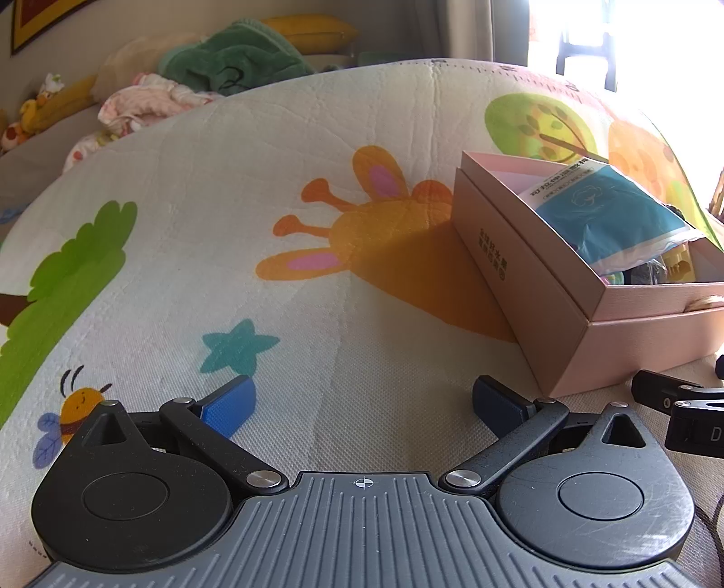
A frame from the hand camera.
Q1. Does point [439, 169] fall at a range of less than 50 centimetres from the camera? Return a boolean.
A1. true

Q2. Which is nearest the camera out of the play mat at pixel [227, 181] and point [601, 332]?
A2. point [601, 332]

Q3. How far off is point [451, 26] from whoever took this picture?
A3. 51.2 centimetres

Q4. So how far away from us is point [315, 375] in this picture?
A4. 16.4 centimetres

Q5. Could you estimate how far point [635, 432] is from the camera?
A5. 6.6 centimetres

